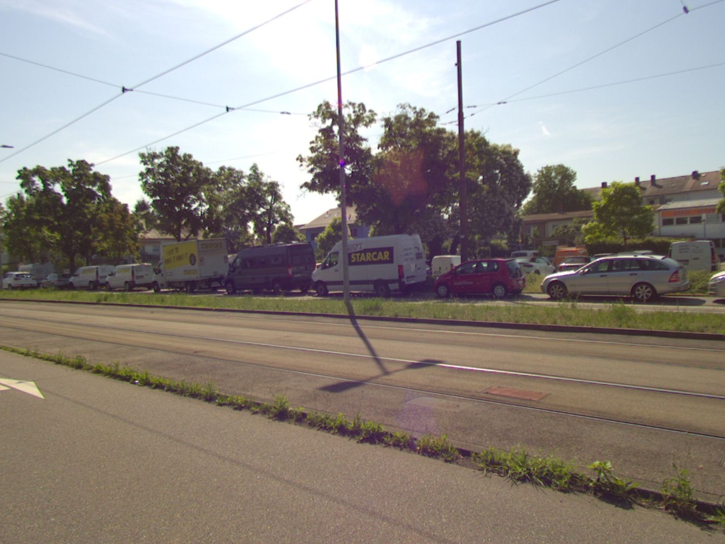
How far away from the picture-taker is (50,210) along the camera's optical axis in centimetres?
4789

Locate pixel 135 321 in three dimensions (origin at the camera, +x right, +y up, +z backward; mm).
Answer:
(-7170, -1518, -16799)

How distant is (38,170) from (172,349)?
47.5 m

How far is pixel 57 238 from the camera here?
2183 inches

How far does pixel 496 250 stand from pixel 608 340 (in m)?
64.4

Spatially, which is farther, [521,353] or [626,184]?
[626,184]

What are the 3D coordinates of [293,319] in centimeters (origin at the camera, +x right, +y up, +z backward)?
(-192, -128, -1487)

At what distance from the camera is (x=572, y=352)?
8.39 meters

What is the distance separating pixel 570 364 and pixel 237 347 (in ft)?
19.9

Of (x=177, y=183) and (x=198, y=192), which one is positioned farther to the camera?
(x=177, y=183)

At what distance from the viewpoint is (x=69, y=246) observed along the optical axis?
5355cm

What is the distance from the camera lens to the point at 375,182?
998 inches

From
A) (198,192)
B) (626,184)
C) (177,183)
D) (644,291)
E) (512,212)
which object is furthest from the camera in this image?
(512,212)

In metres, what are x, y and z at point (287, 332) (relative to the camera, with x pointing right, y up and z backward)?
(-1.73, -1.36, -12.39)

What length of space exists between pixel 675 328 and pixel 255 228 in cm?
2697

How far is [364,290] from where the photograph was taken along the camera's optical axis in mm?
23866

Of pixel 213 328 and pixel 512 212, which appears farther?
pixel 512 212

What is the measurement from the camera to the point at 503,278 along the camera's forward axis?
66.0 feet

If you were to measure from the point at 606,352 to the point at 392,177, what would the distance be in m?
18.6

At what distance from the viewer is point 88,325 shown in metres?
16.3

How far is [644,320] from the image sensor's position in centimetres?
1026

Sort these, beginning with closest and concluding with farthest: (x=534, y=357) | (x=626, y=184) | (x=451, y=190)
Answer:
(x=534, y=357) → (x=451, y=190) → (x=626, y=184)

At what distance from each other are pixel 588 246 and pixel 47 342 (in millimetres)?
46483
